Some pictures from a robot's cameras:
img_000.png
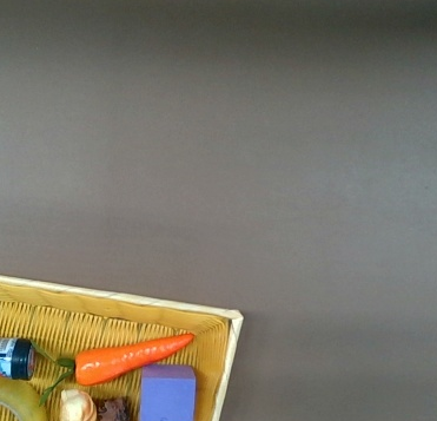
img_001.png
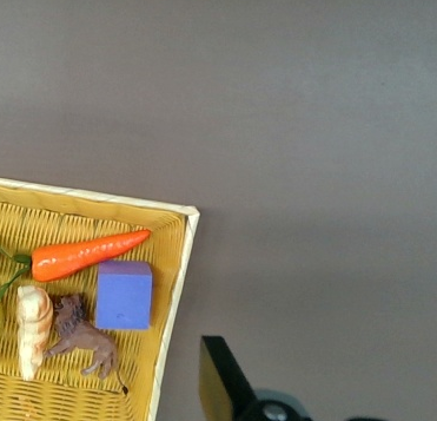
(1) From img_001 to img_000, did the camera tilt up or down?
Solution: Up.
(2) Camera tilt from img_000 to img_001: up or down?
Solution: Down.
